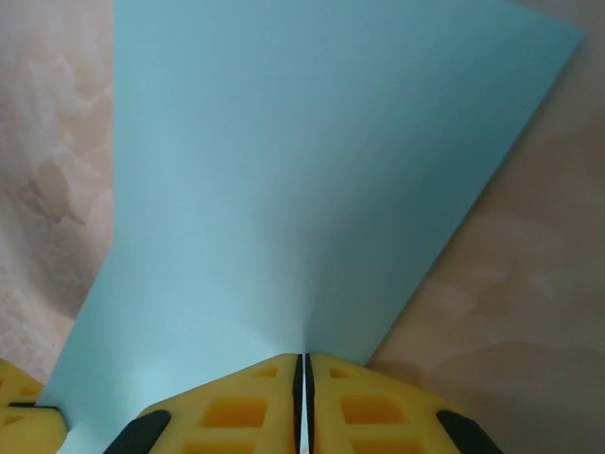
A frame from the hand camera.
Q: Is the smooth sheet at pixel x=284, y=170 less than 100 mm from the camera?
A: Yes
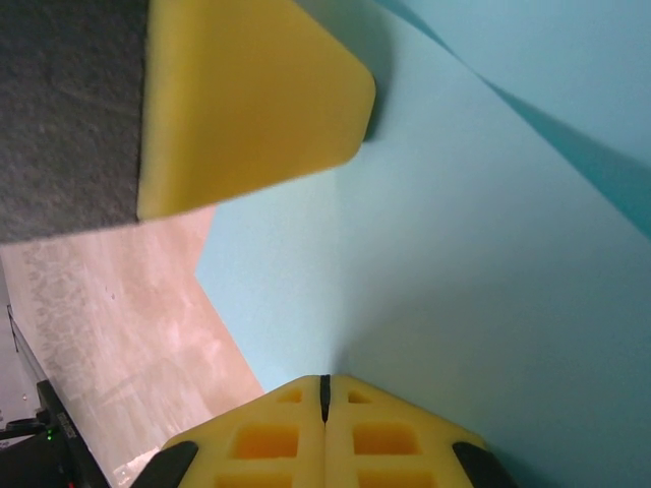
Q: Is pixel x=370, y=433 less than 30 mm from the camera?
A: No
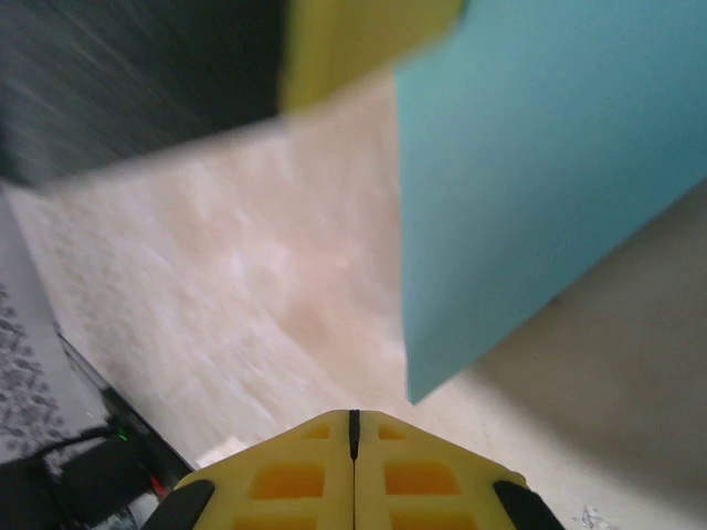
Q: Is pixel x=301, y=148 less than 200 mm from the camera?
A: Yes
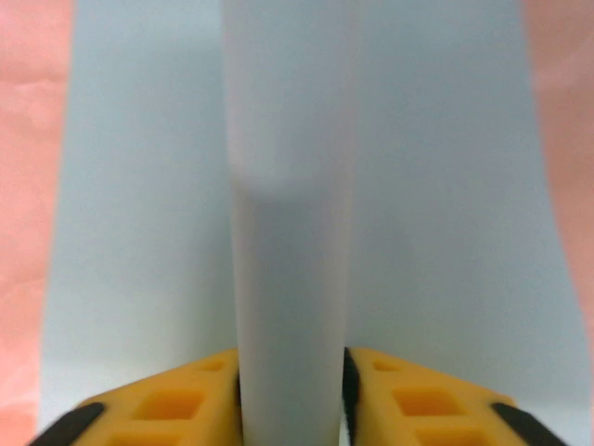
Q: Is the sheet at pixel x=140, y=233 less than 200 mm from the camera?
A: Yes
